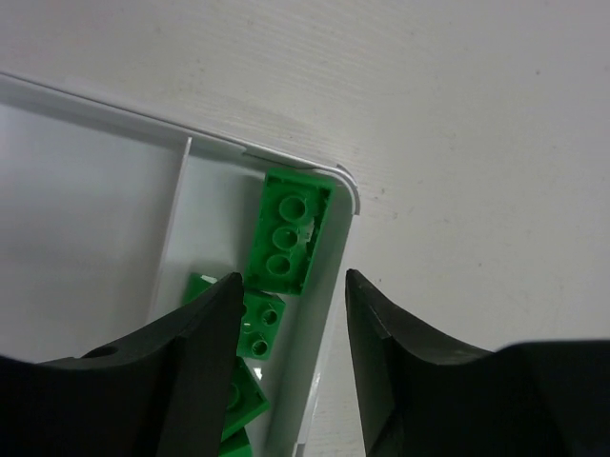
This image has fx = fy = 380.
Query: Does the green lego at (295, 202) appear to the left or to the right of the tray at (124, 200) in the frame?
Result: right
Query: Is the green lego at (295, 202) narrow enough for a parallel gripper with a 5 cm stroke? Answer yes or no.
Result: yes
